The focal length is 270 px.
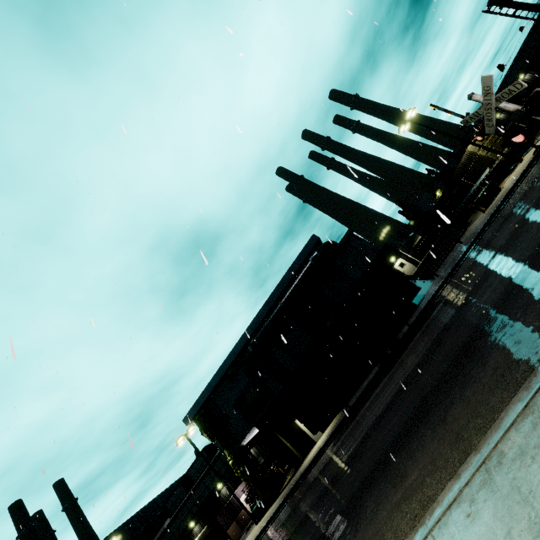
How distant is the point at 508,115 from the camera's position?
54.0 meters

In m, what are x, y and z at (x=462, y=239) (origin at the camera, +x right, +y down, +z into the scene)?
(17.30, -2.76, 24.23)

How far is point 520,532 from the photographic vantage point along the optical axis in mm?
2537

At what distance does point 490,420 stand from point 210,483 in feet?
132

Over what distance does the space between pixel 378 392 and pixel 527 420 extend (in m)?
12.6

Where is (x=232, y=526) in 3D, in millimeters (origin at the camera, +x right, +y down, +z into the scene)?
(-4672, 31862, 33594)

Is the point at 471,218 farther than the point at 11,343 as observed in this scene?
Yes

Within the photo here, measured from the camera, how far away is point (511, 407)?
3.74 meters

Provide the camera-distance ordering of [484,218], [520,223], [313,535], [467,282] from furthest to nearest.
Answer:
[484,218]
[467,282]
[520,223]
[313,535]

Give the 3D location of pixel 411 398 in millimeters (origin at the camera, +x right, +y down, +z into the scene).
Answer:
(4699, 4278, 8977)

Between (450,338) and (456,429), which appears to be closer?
(456,429)

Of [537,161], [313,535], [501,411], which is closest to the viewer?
[501,411]

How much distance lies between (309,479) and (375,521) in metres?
13.0

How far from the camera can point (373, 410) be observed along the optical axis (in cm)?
1296

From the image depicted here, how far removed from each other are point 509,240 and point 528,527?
11521mm

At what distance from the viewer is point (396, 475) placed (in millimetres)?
6285

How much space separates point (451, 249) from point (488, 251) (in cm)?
1514

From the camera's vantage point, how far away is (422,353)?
38.2 ft

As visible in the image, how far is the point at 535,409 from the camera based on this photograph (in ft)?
11.0

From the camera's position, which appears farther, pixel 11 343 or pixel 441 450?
pixel 441 450

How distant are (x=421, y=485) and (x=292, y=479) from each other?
20.9 metres

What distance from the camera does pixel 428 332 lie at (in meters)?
13.2

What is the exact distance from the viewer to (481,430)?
4555 mm
